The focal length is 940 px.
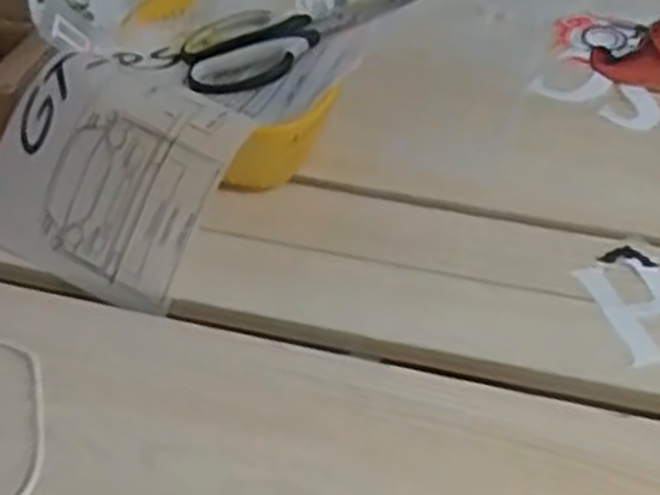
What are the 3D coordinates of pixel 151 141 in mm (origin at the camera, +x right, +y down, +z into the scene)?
(-106, -63, 565)

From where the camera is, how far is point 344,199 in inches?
24.07

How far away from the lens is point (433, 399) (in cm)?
49.9

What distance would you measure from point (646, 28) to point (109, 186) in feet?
1.611

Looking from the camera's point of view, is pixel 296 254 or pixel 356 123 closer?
pixel 296 254

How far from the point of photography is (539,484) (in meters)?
0.458

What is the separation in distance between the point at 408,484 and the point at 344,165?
25.0cm

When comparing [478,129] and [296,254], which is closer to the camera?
[296,254]

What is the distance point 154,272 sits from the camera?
0.566 m

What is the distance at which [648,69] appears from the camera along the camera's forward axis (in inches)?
29.70

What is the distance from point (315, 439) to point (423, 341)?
0.327 ft

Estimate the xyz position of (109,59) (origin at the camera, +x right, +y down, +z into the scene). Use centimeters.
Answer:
(-14.3, -12.2, 61.8)

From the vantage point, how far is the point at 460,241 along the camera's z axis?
1.961 ft

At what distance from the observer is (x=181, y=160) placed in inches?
22.05

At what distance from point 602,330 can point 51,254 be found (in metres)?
0.333

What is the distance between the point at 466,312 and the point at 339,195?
0.118m

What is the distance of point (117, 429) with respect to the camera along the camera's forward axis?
48.9 cm

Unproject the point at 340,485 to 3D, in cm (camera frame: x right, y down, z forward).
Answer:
(0.5, 11.6, 45.7)

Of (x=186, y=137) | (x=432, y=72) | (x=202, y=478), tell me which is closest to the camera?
(x=202, y=478)

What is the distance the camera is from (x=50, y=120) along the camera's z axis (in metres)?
0.586

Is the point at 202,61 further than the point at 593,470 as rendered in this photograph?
Yes

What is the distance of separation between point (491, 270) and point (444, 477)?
0.161m

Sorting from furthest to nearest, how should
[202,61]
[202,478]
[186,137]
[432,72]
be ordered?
[432,72], [202,61], [186,137], [202,478]
